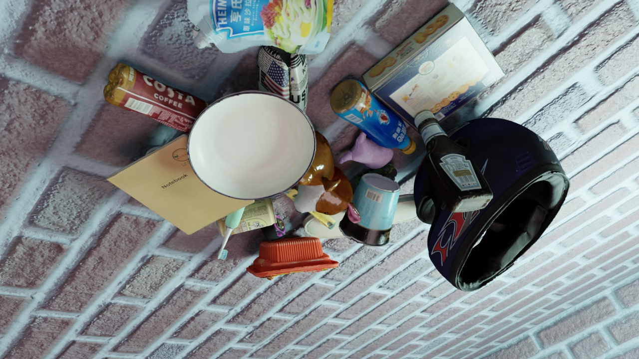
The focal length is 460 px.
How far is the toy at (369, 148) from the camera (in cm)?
89.4
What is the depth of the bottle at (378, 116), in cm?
81.4
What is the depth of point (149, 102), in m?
0.642
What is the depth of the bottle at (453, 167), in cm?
75.8
